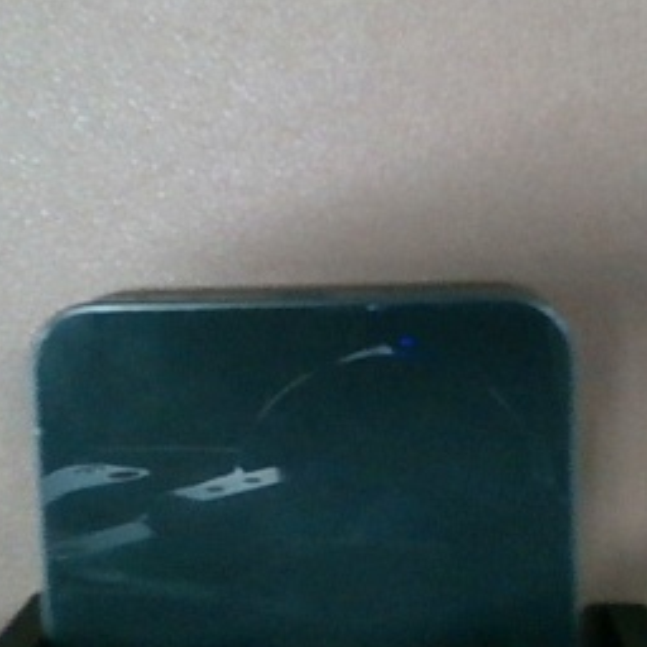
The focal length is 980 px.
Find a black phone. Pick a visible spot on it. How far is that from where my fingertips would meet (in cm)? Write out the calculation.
Where the fingertips would meet: pixel (348, 630), depth: about 16.4 cm
Black phone: pixel (309, 491), depth: about 12.8 cm
Forward = object depth - fingertip depth = 12.8 - 16.4 = -3.6 cm
Right of the fingertips: about -0.3 cm
Down from the fingertips: about -3.1 cm
Distance = sqrt(forward^2 + right^2 + down^2) = sqrt((-3.6)^2 + (-0.3)^2 + (-3.1)^2) = 4.8 cm
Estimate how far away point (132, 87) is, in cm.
14.5
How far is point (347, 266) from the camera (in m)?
0.146
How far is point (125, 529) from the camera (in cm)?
12.8
